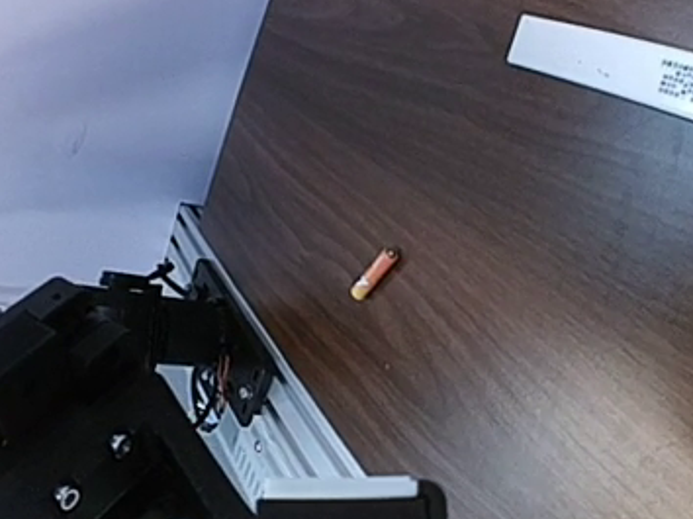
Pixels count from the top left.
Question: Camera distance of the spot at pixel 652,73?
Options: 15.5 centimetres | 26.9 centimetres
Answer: 26.9 centimetres

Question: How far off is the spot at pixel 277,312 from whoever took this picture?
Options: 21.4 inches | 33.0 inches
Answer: 21.4 inches

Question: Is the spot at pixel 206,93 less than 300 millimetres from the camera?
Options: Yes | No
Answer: No

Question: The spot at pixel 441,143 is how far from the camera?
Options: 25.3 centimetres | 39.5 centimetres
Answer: 39.5 centimetres

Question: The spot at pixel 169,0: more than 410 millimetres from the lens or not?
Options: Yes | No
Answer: Yes

